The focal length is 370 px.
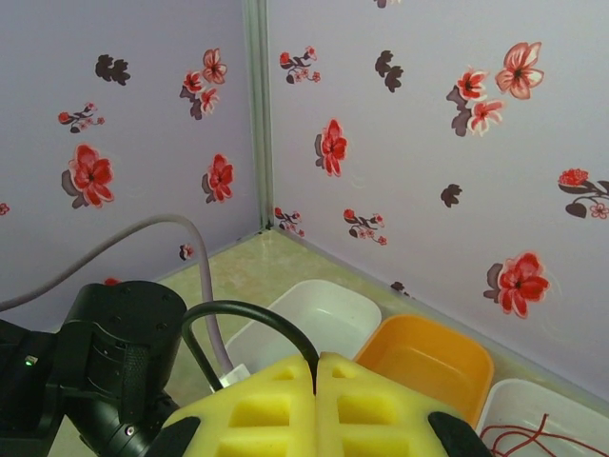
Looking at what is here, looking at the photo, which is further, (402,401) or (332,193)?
(332,193)

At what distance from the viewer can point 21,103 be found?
0.559 metres

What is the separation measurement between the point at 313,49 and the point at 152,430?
681 mm

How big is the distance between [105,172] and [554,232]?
2.461 feet

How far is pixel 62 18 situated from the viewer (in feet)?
1.826

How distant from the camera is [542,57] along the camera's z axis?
0.464 m

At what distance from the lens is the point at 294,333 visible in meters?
0.091

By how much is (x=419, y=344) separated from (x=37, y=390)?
0.505m

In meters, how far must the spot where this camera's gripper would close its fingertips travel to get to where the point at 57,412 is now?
0.230

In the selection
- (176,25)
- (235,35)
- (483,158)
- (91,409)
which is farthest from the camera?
(235,35)

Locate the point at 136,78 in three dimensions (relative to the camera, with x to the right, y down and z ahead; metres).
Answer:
(-0.306, -0.270, 0.659)

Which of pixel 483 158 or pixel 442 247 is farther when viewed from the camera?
pixel 442 247

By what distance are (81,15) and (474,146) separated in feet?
2.104

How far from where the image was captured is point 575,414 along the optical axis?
0.455 metres

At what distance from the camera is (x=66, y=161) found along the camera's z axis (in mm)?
629

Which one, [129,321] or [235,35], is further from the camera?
[235,35]

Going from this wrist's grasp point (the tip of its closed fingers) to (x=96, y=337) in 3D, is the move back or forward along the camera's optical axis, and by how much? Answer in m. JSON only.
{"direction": "forward", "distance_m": 0.125}

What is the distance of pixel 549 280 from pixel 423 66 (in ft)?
1.238

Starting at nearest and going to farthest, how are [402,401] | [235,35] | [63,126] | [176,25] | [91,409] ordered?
[402,401] < [91,409] < [63,126] < [176,25] < [235,35]

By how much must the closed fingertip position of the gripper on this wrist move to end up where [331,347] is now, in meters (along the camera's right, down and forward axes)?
(0.038, 0.157, 0.515)

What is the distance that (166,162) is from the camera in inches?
29.81

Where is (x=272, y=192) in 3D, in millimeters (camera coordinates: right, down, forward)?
(-89, -94, 958)

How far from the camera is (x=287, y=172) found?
0.892 metres

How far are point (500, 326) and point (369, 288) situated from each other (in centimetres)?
24.1

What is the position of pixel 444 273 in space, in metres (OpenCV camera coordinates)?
(0.251, 0.081, 0.675)

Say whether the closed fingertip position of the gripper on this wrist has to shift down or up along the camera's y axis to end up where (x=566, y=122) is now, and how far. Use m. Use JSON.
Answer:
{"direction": "up", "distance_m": 0.173}

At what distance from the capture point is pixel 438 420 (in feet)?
0.200
